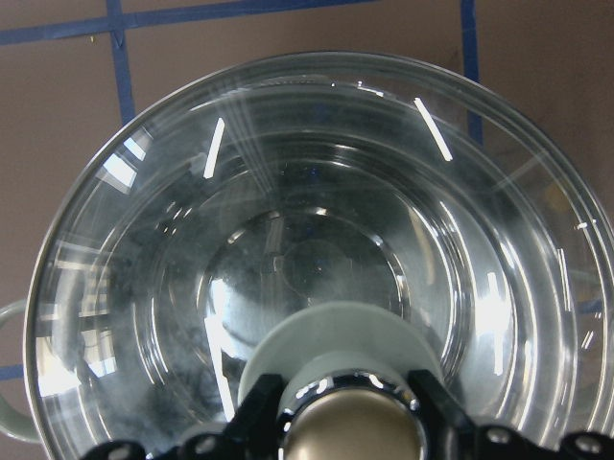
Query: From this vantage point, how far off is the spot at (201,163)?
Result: ~8.0 inches
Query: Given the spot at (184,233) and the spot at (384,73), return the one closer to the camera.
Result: the spot at (384,73)
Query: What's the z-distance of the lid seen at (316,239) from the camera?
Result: ~9.8 inches
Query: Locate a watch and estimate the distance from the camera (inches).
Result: not found
